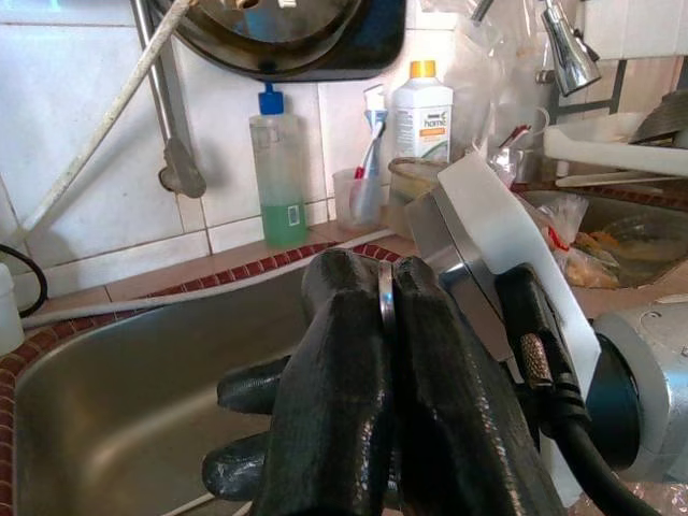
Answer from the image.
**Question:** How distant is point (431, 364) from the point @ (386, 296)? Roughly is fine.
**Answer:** 22 millimetres.

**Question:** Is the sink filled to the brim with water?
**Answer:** No, it isn't.

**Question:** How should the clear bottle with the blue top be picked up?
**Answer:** Grip it gently around the middle of its body and keep it upright so the liquid doesn't spill.

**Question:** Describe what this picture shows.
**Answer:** A black robotic hand reaches over a stainless steel sink, with bottles, a cup and other household items along a white tiled wall behind it.

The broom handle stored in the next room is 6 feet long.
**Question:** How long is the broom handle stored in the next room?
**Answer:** The broom handle is 6 feet long.

